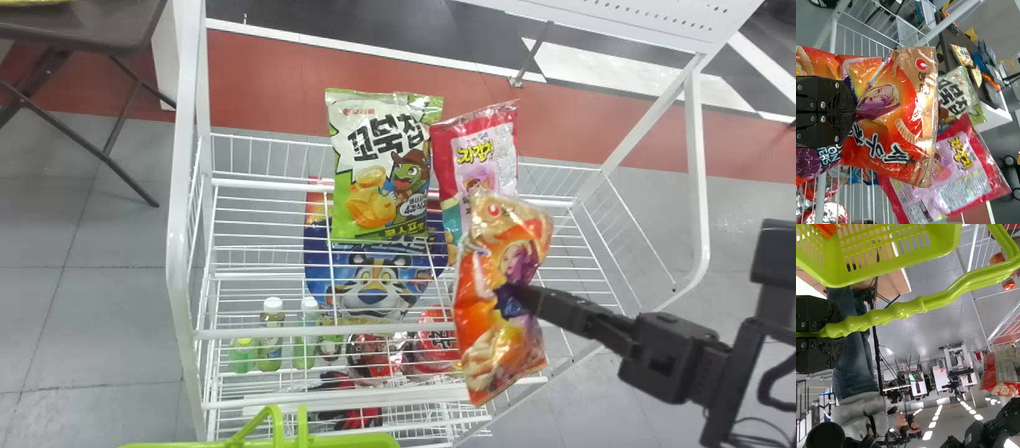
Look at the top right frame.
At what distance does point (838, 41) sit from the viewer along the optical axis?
1.73 m

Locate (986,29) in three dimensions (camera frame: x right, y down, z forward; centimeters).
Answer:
(84.1, -89.0, 192.4)

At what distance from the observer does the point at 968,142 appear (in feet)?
1.19

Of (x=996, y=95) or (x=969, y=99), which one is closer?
(x=969, y=99)

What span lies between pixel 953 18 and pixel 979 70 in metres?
1.02

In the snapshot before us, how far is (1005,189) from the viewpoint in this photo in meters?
0.35

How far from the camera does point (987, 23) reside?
6.118ft

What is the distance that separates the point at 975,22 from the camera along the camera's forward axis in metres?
1.90

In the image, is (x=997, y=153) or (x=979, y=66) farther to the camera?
(x=997, y=153)

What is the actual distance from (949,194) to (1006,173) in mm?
3207

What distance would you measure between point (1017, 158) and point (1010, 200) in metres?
0.72

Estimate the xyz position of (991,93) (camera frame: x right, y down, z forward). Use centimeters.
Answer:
(71.6, -16.2, 153.6)

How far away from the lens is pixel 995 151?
3.04 meters

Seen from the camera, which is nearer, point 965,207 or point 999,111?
point 965,207

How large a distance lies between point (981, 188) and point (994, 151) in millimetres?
3029

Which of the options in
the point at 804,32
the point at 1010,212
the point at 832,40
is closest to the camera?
the point at 832,40

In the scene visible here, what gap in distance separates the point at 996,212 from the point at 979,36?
2.28 metres

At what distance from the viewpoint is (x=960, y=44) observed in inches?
62.98

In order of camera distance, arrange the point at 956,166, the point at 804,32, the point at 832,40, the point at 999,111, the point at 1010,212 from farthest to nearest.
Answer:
the point at 1010,212
the point at 999,111
the point at 804,32
the point at 832,40
the point at 956,166

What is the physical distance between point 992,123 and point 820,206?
7.755 feet

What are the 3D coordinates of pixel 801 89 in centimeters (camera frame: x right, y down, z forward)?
(-6.2, -1.3, 11.0)

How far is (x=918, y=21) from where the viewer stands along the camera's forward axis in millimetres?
2841

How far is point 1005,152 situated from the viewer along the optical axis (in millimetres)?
3292
